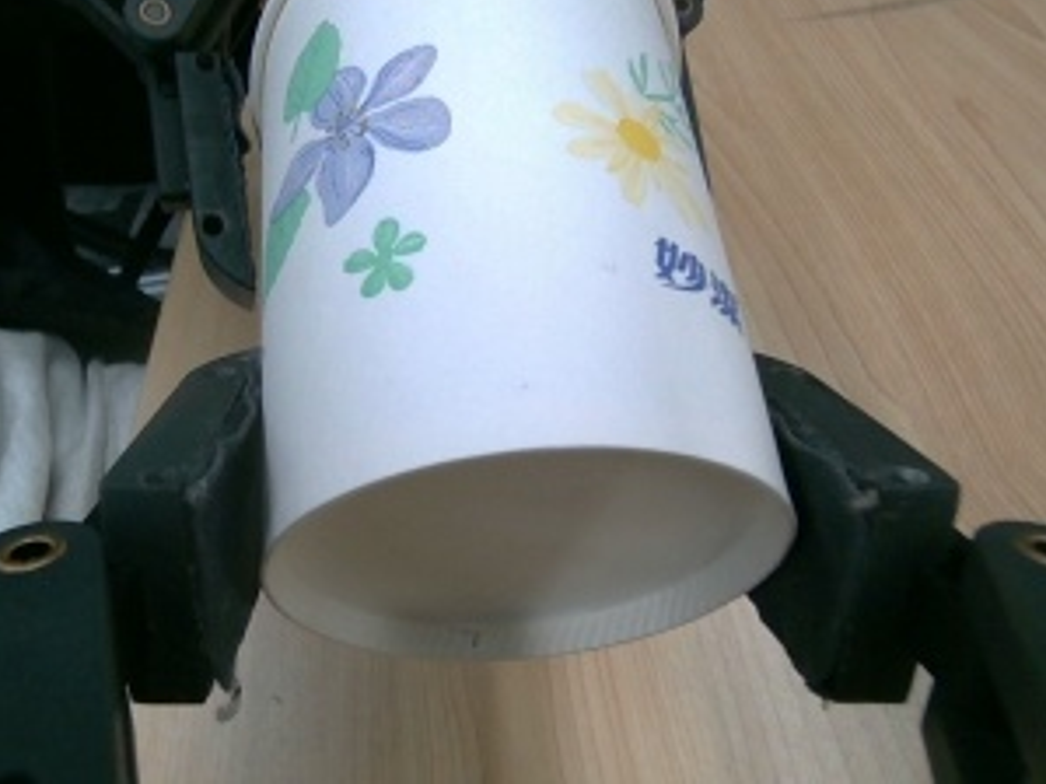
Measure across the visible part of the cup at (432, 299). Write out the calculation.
Real size: about 5.0 cm
Endpoints: (259, 305), (734, 291)
Size in pixels = sqrt((734 - 259)^2 + (305 - 291)^2) = 475 px
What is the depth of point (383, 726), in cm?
19.5
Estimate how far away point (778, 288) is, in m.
0.268
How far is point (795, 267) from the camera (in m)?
0.273
